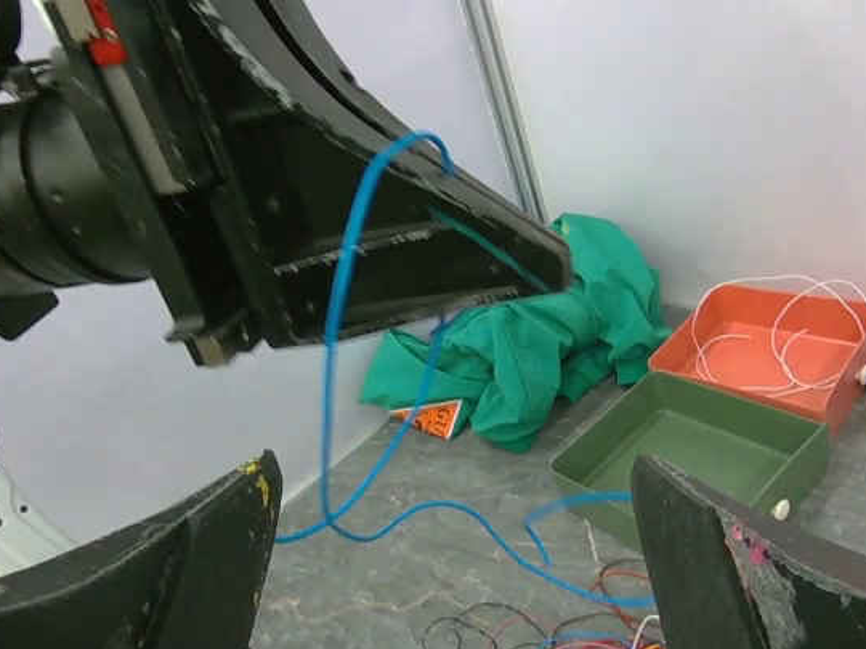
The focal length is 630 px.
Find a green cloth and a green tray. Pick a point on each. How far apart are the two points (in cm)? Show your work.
Green cloth: at (522, 353), depth ≈ 72.1 cm
Green tray: at (764, 455), depth ≈ 63.8 cm
Gap across the image ≈ 26.4 cm
Depth gap = 72.1 - 63.8 = 8.3 cm
Total distance = sqrt(gap across the image^2 + depth gap^2) = sqrt(26.4^2 + 8.3^2) = 27.7 cm
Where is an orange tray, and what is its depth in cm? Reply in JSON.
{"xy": [831, 348], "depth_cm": 72.0}
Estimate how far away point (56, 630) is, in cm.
6.7
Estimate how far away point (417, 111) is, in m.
0.875
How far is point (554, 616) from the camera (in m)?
0.578
